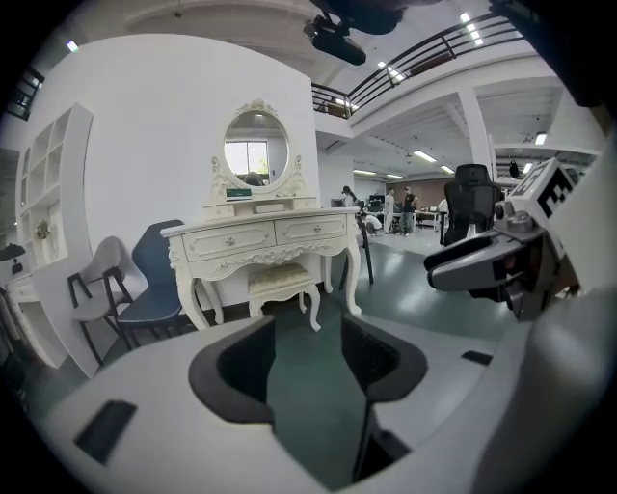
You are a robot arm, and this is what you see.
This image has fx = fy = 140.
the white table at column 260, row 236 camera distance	604 mm
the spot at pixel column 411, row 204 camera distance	4126 mm
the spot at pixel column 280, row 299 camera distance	703 mm
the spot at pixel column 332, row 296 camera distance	1211 mm
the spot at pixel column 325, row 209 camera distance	664 mm
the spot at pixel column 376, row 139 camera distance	2685 mm
